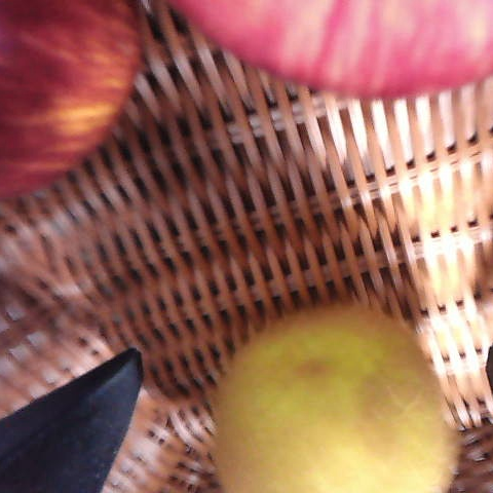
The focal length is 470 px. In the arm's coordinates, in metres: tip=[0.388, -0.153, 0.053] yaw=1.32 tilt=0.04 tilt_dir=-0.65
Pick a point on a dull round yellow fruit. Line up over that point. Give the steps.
Dull round yellow fruit: pixel (335, 412)
Where the gripper would land: (320, 359)
Offset right in the image ~ 0.003 m
Offset up in the image ~ 0.008 m (as if seen from straight overhead; perspective puts the point's pixel below the landing spot)
Image right, in the arm's axes = (cos(yaw), sin(yaw)) = (cos(1.32), sin(1.32)) = (0.248, 0.969)
Image up, in the arm's axes = (-sin(yaw), cos(yaw)) = (-0.969, 0.248)
Move = offset right * image right + offset up * image up = 0.003 * (0.248, 0.969) + 0.008 * (-0.969, 0.248) = (-0.007, 0.005) m
Target = tip + move = (0.388, -0.153) + (-0.007, 0.005) = (0.381, -0.148) m
Distance to move = sqrt((-0.007)**2 + 0.005**2) = 0.009 m
Lined up already (within 0.02 m)? 0.009 < 0.02, so yes
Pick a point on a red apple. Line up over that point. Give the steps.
Red apple: pixel (391, 35)
Where the gripper would land: (320, 359)
Offset right in the image ~ 0.008 m
Offset up in the image ~ 0.076 m
Image right, in the arm's axes = (cos(yaw), sin(yaw)) = (cos(1.32), sin(1.32)) = (0.248, 0.969)
Image up, in the arm's axes = (-sin(yaw), cos(yaw)) = (-0.969, 0.248)
Move = offset right * image right + offset up * image up = 0.008 * (0.248, 0.969) + 0.076 * (-0.969, 0.248) = (-0.072, 0.027) m
Target = tip + move = (0.388, -0.153) + (-0.072, 0.027) = (0.316, -0.126) m
Distance to move = sqrt((-0.072)**2 + 0.027**2) = 0.077 m
Lined up already (within 0.02 m)? 0.077 >= 0.02, so no
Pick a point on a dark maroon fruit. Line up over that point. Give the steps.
Dark maroon fruit: pixel (42, 86)
Where the gripper would land: (320, 359)
Offset right in the image ~ -0.040 m
Offset up in the image ~ 0.070 m
Image right, in the arm's axes = (cos(yaw), sin(yaw)) = (cos(1.32), sin(1.32)) = (0.248, 0.969)
Image up, in the arm's axes = (-sin(yaw), cos(yaw)) = (-0.969, 0.248)
Move = offset right * image right + offset up * image up = -0.040 * (0.248, 0.969) + 0.070 * (-0.969, 0.248) = (-0.078, -0.021) m
Target = tip + move = (0.388, -0.153) + (-0.078, -0.021) = (0.310, -0.174) m
Distance to move = sqrt((-0.078)**2 + (-0.021)**2) = 0.081 m
Lined up already (within 0.02 m)? 0.081 >= 0.02, so no
